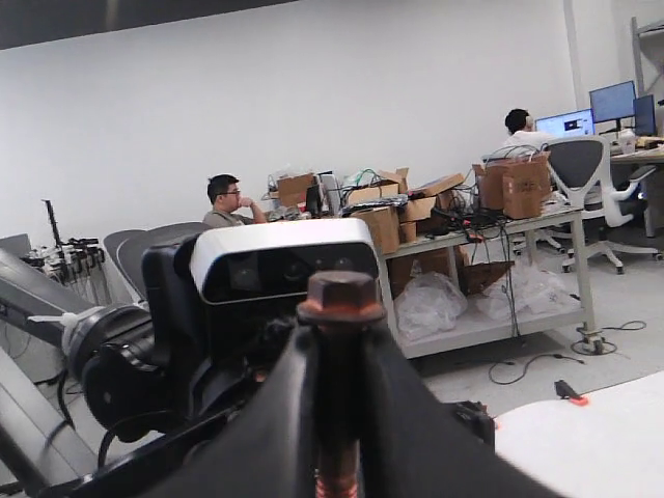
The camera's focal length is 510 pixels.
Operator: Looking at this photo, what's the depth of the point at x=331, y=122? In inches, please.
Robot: 160.8 inches
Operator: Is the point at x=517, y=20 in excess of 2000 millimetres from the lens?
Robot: Yep
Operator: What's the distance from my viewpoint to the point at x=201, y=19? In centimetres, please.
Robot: 388.6 centimetres
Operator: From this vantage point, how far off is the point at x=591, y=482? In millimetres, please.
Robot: 535 millimetres
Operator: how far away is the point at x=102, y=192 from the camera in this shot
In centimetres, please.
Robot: 392.5 centimetres
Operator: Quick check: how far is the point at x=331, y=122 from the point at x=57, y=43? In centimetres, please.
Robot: 211.7 centimetres
